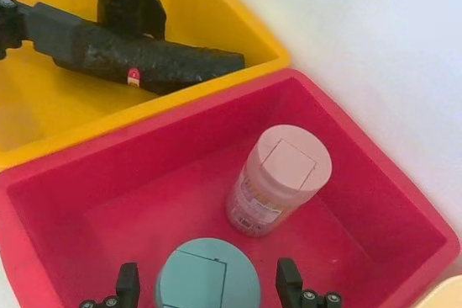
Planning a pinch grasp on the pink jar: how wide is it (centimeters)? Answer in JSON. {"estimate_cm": 4.4}
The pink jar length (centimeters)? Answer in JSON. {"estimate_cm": 8.6}
